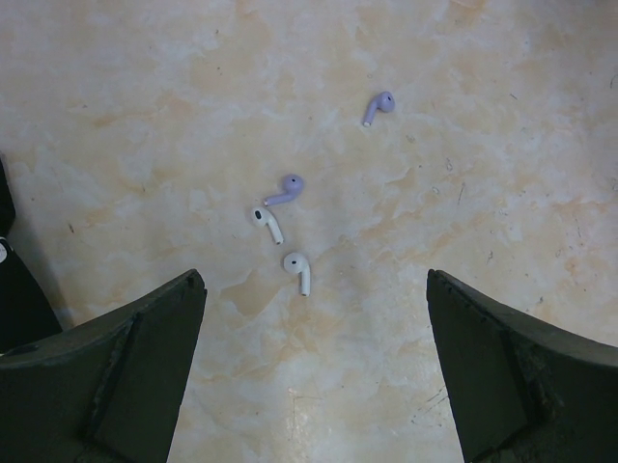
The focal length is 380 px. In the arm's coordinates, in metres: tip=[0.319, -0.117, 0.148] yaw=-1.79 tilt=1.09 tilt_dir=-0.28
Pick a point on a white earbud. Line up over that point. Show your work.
White earbud: pixel (294, 262)
Where the gripper would land: (300, 296)
Gap right in the image ≈ -0.004 m
Gap up in the image ≈ 0.024 m
Image right, in the arm's axes = (cos(yaw), sin(yaw)) = (cos(-1.79), sin(-1.79)) = (-0.217, -0.976)
Image up, in the arm's axes = (-sin(yaw), cos(yaw)) = (0.976, -0.217)
Move = gap right × image right + gap up × image up = -0.004 × (-0.217, -0.976) + 0.024 × (0.976, -0.217) = (0.024, -0.001) m
Target = tip + move = (0.319, -0.117) + (0.024, -0.001) = (0.343, -0.118) m
Distance to move = √(0.024² + (-0.001)²) = 0.024 m
Lined up to begin with (within 0.02 m)? 0.024 ≥ 0.02, so no
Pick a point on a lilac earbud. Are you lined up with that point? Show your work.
Lilac earbud: pixel (382, 101)
Where the gripper would land: (300, 296)
Gap right in the image ≈ 0.064 m
Gap up in the image ≈ 0.151 m
Image right, in the arm's axes = (cos(yaw), sin(yaw)) = (cos(-1.79), sin(-1.79)) = (-0.217, -0.976)
Image up, in the arm's axes = (-sin(yaw), cos(yaw)) = (0.976, -0.217)
Move = gap right × image right + gap up × image up = 0.064 × (-0.217, -0.976) + 0.151 × (0.976, -0.217) = (0.133, -0.095) m
Target = tip + move = (0.319, -0.117) + (0.133, -0.095) = (0.452, -0.212) m
Distance to move = √(0.133² + (-0.095)²) = 0.163 m
Lined up (within 0.02 m)? 0.163 ≥ 0.02, so no
